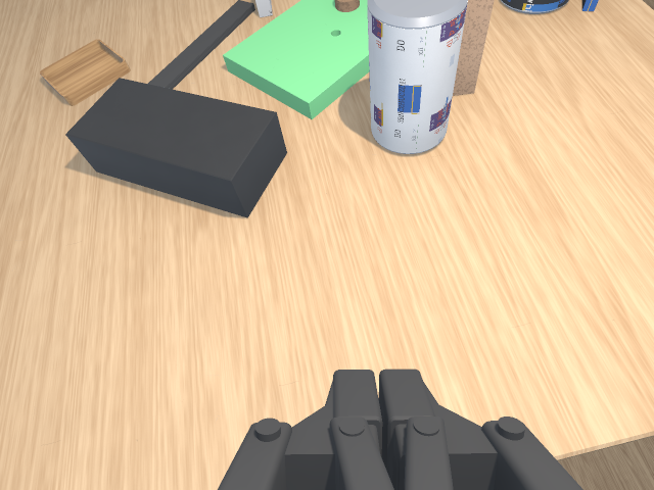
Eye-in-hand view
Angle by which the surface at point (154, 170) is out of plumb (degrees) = 0 degrees
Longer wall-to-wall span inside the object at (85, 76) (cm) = 7.2 centimeters
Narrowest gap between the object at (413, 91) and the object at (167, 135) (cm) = 7.7 centimeters
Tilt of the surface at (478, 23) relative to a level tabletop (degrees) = 90 degrees
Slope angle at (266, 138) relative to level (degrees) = 89 degrees
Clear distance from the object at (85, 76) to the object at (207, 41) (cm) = 4.4 centimeters
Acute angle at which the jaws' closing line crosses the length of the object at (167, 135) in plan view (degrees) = 23 degrees
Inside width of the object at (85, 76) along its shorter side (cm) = 6.4 centimeters
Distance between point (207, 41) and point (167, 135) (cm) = 19.1 centimeters
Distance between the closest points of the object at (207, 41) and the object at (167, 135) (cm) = 3.3 centimeters
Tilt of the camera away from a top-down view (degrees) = 32 degrees
